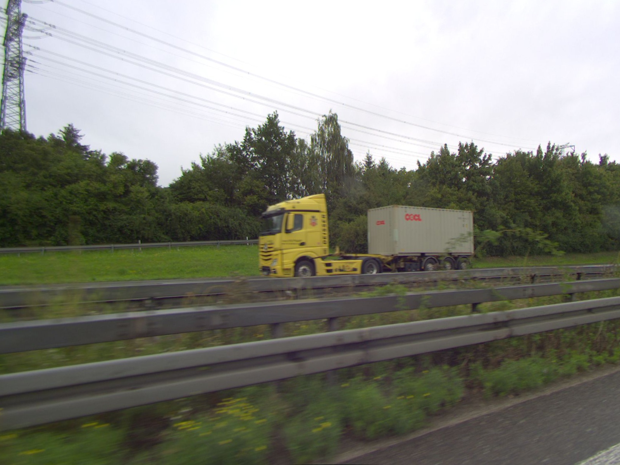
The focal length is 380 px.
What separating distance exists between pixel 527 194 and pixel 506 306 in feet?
156

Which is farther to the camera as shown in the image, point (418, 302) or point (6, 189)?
point (6, 189)

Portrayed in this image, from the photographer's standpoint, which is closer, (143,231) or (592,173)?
(143,231)

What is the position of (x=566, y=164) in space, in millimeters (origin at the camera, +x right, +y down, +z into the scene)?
(35866, -9149, 51165)

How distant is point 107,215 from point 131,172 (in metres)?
6.22

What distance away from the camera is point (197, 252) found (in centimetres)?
2939

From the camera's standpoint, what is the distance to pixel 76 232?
3650cm

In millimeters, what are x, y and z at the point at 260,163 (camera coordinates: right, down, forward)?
(-6836, -9308, 54462)

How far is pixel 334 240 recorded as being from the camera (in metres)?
18.0

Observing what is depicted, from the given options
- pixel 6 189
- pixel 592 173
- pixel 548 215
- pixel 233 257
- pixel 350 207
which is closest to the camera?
pixel 350 207

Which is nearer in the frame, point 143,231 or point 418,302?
point 418,302

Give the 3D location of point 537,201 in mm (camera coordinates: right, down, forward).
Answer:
(27692, -3617, 44815)

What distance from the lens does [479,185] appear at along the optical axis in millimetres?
40493

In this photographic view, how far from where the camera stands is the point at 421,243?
811 inches

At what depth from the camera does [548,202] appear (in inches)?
1761

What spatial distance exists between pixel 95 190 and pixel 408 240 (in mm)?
30801

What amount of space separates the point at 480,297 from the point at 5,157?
4564cm

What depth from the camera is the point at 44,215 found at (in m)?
35.3

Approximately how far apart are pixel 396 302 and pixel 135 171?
4396cm

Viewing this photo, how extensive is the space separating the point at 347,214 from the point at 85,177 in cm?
2971

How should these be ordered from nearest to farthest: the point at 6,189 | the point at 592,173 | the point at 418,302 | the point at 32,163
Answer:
the point at 418,302 → the point at 6,189 → the point at 32,163 → the point at 592,173

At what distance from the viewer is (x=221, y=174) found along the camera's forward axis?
49550mm

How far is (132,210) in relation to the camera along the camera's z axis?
39.4 meters
